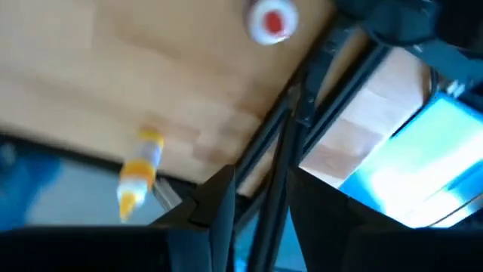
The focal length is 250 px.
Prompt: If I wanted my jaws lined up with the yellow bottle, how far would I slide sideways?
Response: left: 11.7 centimetres

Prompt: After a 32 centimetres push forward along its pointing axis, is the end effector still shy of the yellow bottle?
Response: no

